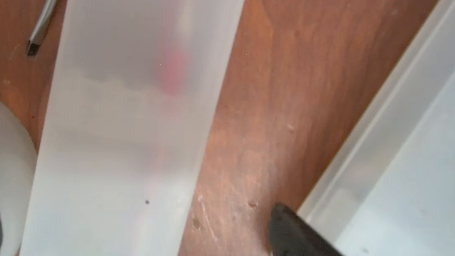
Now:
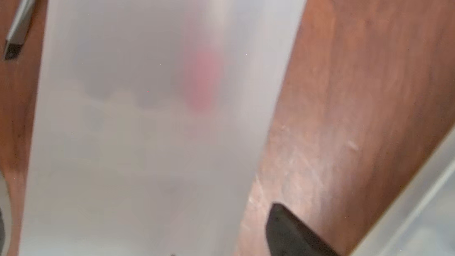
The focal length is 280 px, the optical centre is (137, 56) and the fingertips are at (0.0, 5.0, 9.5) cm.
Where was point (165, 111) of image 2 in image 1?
[145, 94]
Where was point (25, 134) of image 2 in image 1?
[38, 115]
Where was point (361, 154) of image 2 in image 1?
[297, 134]
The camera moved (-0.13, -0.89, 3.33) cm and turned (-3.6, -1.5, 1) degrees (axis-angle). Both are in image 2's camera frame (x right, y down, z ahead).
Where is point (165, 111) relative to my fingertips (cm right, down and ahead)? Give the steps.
Match in image 1: (145, 94)
Lens distortion: small
Without the rotation = (145, 94) rotated by (3.6, 1.5, -1) degrees = (153, 76)
Shift in y = 76 - 111 = -35 px
Pixels from centre = 76 - 56 = 20 px
Depth = (focal length · move down - pixels from centre · move ahead) / shift = (280 · (-0.89) - 20 · 3.33) / (-35) = (-249.2 - 66.6) / (-35) = -315.8 / (-35) = 9.0 cm
Right of the camera = (x - centre x) · depth / focal length = (165 - 137) · 9.0 / 280 = 0.9 cm
Down from the camera = (y - centre y) · depth / focal length = (111 - 56) · 9.0 / 280 = 1.8 cm
Offset = (right, down, depth) - fingertips = (0.9, 1.8, 9.0) - (0.0, 5.0, 9.5) = (0.9, -3.2, -0.5) cm
Would closing now pinch that exact spot? no
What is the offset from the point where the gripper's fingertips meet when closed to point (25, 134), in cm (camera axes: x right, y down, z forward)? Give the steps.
Match in image 1: (38, 115)
Lens distortion: small
Without the rotation = (38, 115) rotated by (3.6, 1.5, -1) degrees = (48, 98)
Shift in y = 98 - 134 = -36 px
Pixels from centre = 98 - 56 = 42 px
Depth = (focal length · move down - pixels from centre · move ahead) / shift = (280 · (-0.89) - 42 · 3.33) / (-36) = (-249.2 - 139.86) / (-36) = -389.06 / (-36) = 10.8 cm
Right of the camera ≈ -4.4 cm
Down from the camera ≈ 2.8 cm
Offset = (right, down, depth) - fingertips = (-4.4, 2.8, 10.8) - (0.0, 5.0, 9.5) = (-4.4, -2.2, 1.3) cm
Would closing now pinch that exact spot? no
